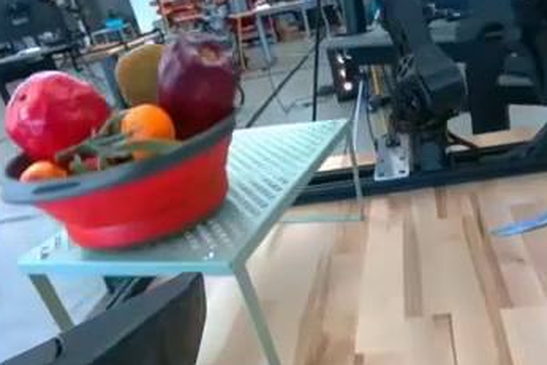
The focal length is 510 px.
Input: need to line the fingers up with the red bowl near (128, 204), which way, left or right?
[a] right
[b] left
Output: [b]
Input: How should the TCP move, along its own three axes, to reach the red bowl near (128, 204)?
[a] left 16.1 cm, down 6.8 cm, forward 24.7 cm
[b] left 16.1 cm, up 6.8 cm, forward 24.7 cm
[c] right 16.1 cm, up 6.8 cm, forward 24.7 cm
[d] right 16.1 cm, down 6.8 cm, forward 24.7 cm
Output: [a]
